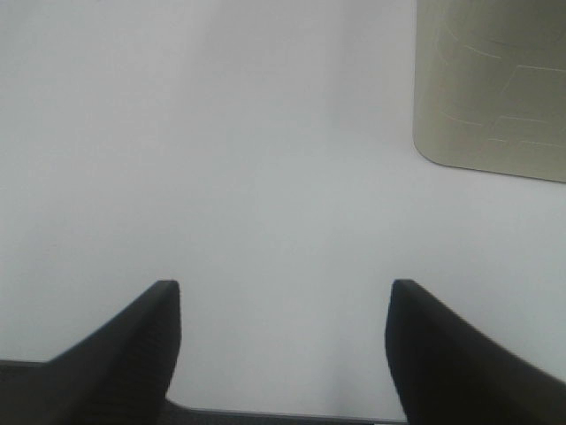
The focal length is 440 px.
1. What's the distance from my viewpoint to the beige container at (491, 84) (centimetres)?
32.4 centimetres
2. Which is the closer of the two, the surface at (80, 409) or the surface at (523, 57)?
the surface at (80, 409)
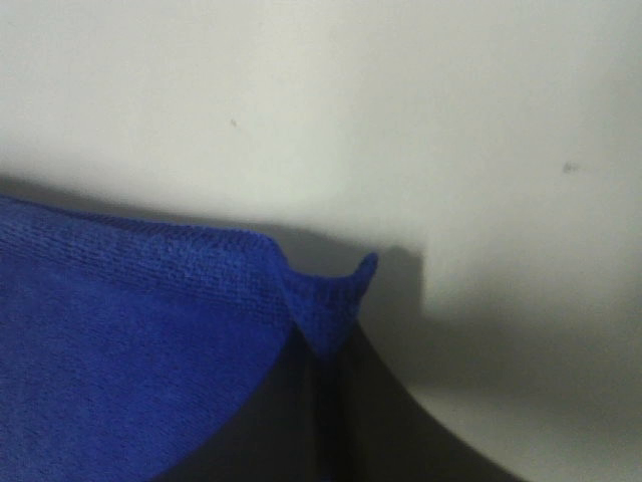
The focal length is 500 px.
3. What's the distance from my viewpoint to the surface at (121, 34) (centimetres)?
15.6 centimetres
4. Which is the closer of the two, the surface at (636, 48) or the surface at (122, 140)?
the surface at (636, 48)
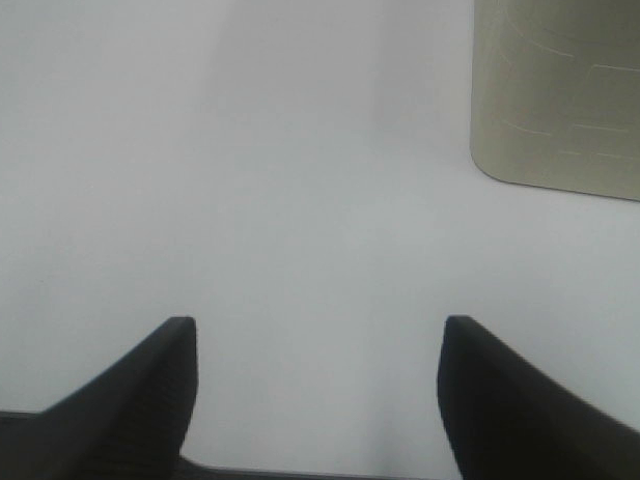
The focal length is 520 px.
5. What's the distance from my viewpoint to the bare white table at (245, 174) (centimetres)?
41.2 centimetres
6. Which is the closer of the two, the surface at (99, 405) or the surface at (549, 120)?
the surface at (99, 405)
